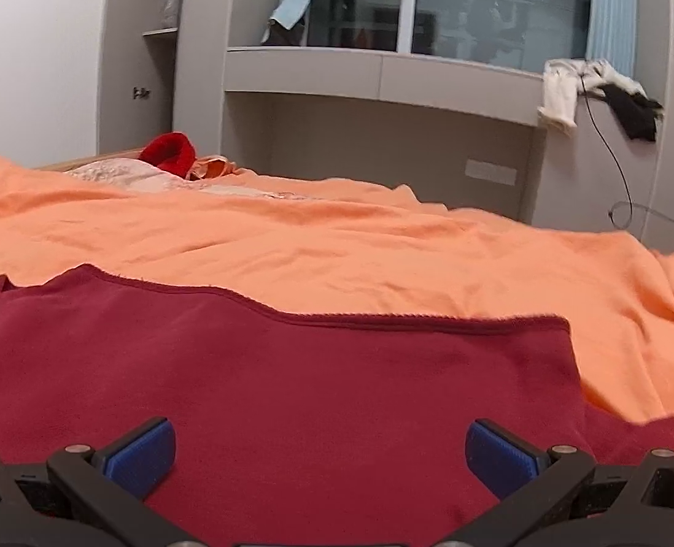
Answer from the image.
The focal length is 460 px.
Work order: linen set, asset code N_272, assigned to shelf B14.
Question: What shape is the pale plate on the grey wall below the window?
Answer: It is a long, narrow rectangle.

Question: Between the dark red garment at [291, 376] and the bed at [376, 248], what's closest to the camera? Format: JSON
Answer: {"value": "dark red garment"}

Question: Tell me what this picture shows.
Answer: A gripper with blue pads is held over a dark red piece of fabric on an orange-covered bed, in a room with grey built-in furniture and a window.

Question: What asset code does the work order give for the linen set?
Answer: The asset code for the linen set is N_272.

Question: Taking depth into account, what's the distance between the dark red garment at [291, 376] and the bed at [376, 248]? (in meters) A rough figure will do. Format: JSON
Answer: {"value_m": 0.3}

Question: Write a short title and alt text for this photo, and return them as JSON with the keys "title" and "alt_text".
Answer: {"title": "Dark Red Cloth on an Orange Bed Cover", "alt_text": "A dark red piece of fabric spread over an orange bed cover, with gripper jaws in the foreground and grey furniture and a window behind."}

